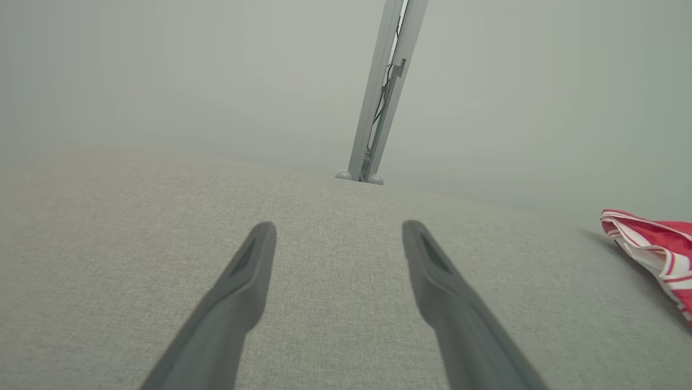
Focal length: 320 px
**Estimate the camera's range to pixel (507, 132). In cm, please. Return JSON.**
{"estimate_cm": 68.0}

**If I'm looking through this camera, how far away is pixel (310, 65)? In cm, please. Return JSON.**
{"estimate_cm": 59.4}

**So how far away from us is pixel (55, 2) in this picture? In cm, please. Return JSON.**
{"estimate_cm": 51.8}

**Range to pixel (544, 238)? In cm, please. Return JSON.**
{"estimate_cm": 40.0}

